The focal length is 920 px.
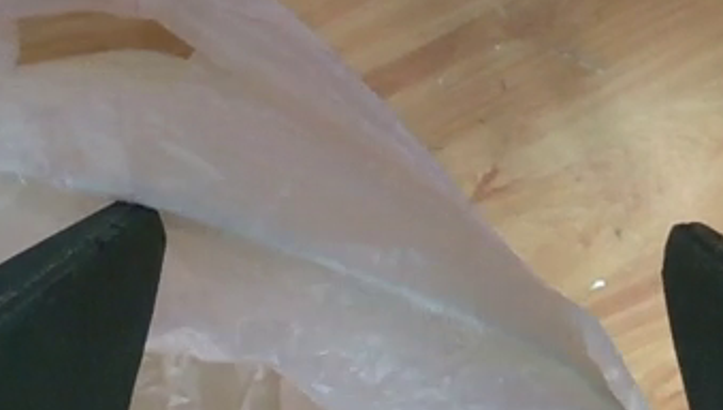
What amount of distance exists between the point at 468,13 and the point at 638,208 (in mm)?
119

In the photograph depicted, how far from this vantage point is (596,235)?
1.381 ft

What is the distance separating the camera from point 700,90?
40.5cm

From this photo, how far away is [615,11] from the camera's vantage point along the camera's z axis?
1.298 feet

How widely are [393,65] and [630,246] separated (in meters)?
0.14

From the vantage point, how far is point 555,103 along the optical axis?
40.5 cm

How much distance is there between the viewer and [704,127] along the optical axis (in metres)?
0.41

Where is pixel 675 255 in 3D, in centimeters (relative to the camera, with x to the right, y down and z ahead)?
(5.1, 0.8, 14.7)

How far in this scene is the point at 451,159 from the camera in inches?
16.18

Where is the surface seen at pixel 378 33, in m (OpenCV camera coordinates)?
(0.008, -0.075, 0.396)

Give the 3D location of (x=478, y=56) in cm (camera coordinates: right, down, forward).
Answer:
(5.2, -6.5, 39.9)

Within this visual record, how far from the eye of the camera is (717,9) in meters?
0.40

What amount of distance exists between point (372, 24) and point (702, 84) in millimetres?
152

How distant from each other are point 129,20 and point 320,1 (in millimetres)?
80

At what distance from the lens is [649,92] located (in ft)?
1.33

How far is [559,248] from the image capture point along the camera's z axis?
1.385 ft
